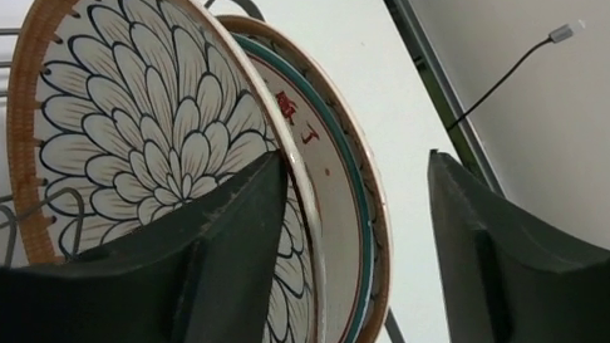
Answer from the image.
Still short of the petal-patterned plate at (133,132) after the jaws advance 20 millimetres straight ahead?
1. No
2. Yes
2
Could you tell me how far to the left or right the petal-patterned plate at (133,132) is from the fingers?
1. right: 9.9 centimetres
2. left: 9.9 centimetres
2
